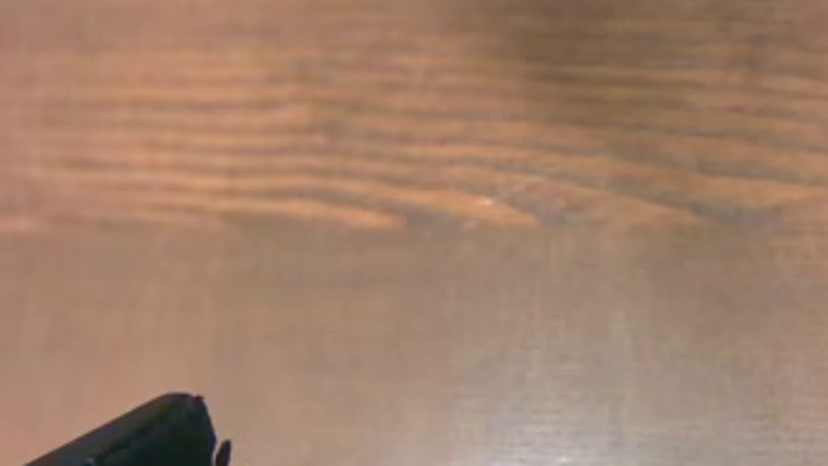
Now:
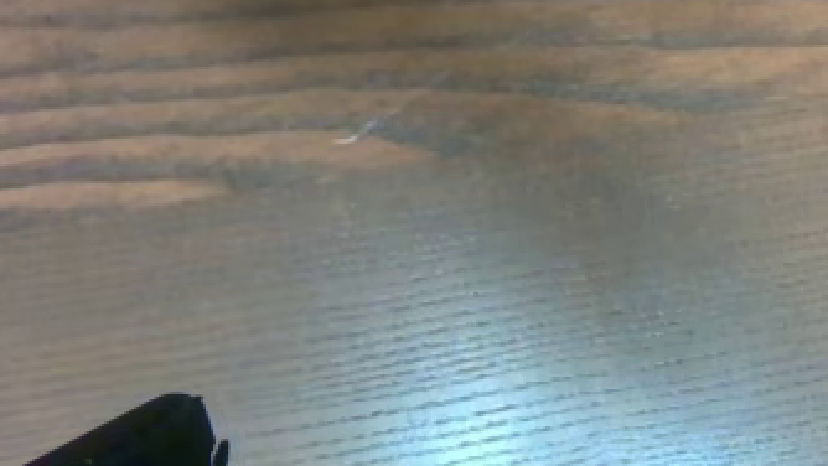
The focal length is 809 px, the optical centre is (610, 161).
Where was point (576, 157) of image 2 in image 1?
[635, 239]
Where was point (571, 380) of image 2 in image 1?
[606, 399]
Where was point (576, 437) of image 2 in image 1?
[603, 444]
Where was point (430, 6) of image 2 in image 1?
[554, 125]
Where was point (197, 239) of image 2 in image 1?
[379, 251]
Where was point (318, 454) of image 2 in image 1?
[423, 416]
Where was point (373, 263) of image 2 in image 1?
[486, 288]
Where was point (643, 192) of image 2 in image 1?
[678, 271]
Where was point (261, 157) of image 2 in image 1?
[430, 205]
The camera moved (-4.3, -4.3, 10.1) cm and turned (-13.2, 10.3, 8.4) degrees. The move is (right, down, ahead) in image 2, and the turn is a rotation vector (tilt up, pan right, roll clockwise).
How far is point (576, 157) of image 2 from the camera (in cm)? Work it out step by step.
Same point in image 1: (635, 239)
Lens distortion: small
With the camera's turn undone = (635, 239) rotated by (13.2, -10.3, -8.4) degrees = (486, 58)
Parallax in y = 58 - 157 = -99 px
Pixels from centre = 58 - 161 = -103 px
Depth = (focal length * move down - pixels from centre * move ahead) / parallax = (809 * (-4.3) - (-103) * 10.1) / (-99) = (-3478.7 - (-1040.3)) / (-99) = -2438.4 / (-99) = 24.6 cm
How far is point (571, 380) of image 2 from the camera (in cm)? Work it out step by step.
Same point in image 1: (606, 399)
Lens distortion: small
With the camera's turn undone = (606, 399) rotated by (13.2, -10.3, -8.4) degrees = (483, 217)
Parallax in y = 217 - 380 = -163 px
Pixels from centre = 217 - 161 = 56 px
Depth = (focal length * move down - pixels from centre * move ahead) / parallax = (809 * (-4.3) - 56 * 10.1) / (-163) = (-3478.7 - 565.6) / (-163) = -4044.3 / (-163) = 24.8 cm
